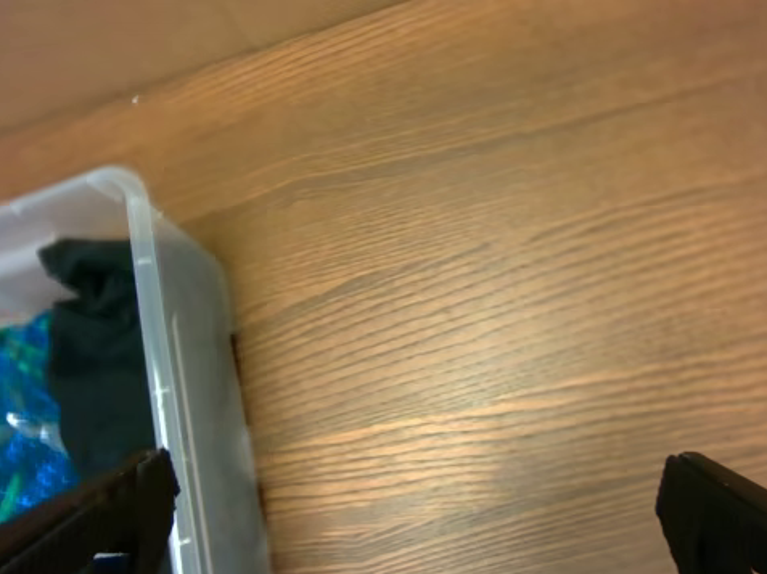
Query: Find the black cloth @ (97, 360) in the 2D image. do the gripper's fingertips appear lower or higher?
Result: Lower.
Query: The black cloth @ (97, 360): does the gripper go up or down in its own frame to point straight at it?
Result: Down.
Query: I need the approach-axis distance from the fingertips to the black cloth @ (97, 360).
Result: Approximately 0.234 meters.
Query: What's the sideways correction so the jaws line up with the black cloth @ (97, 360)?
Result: Left by 0.224 meters.
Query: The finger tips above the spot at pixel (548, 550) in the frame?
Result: Yes.
